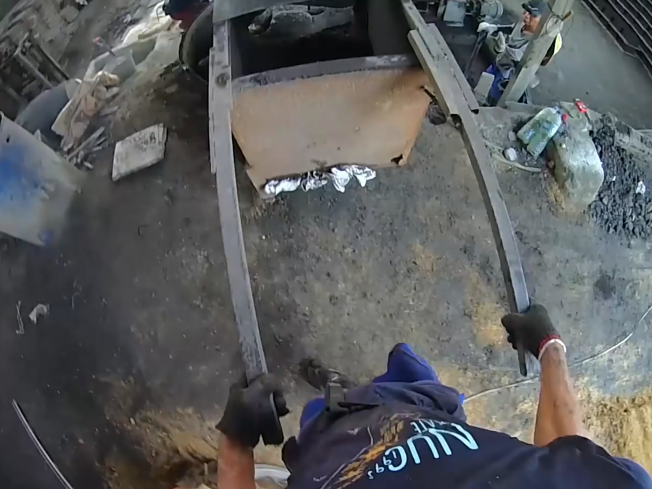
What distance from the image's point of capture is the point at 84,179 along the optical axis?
1.66 m

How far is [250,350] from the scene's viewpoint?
0.53 meters

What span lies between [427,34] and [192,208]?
1338mm

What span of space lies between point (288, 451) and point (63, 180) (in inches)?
79.79

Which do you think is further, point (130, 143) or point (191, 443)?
point (130, 143)

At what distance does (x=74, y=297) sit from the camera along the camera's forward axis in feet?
4.75

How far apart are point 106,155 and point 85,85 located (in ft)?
2.87

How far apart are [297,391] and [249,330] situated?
0.92 m

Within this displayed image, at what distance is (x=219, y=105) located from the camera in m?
0.67

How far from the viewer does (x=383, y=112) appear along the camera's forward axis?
3.037 feet

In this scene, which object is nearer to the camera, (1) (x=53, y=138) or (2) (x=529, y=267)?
(2) (x=529, y=267)

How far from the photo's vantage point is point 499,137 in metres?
1.53

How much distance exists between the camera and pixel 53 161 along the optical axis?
4.525 feet

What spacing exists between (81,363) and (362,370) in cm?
155.0

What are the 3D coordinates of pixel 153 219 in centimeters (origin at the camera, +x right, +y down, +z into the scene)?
(-91.1, -13.3, 156.1)

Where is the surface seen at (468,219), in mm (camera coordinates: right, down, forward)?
(684, -123, 1477)

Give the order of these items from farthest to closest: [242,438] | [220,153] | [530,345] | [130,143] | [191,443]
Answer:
[130,143] → [191,443] → [220,153] → [530,345] → [242,438]

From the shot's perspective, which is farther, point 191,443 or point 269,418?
point 191,443

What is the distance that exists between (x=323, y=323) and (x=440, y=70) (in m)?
1.09

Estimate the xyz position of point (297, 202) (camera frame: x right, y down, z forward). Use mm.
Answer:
(-132, -198, 1531)

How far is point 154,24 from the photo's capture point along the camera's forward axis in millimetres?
3126

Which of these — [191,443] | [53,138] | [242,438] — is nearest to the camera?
[242,438]

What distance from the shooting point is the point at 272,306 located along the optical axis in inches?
55.62
